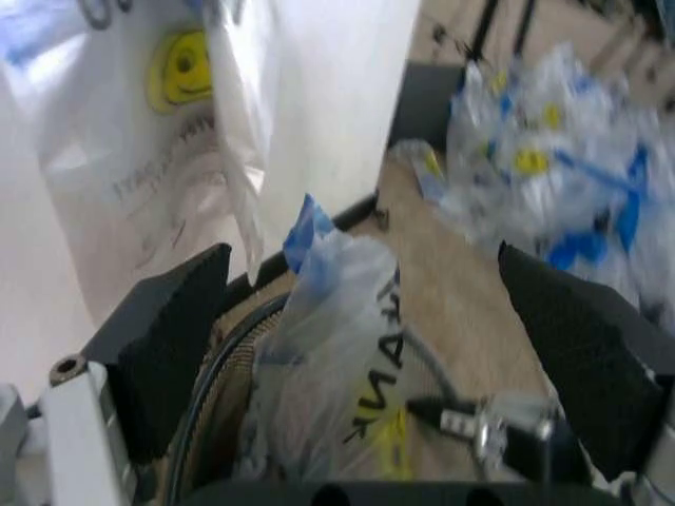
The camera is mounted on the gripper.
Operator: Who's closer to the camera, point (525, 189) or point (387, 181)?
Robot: point (525, 189)
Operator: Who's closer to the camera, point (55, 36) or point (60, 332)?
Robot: point (55, 36)
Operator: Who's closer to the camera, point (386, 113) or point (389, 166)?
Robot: point (386, 113)
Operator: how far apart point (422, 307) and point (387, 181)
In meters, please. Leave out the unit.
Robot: 0.370
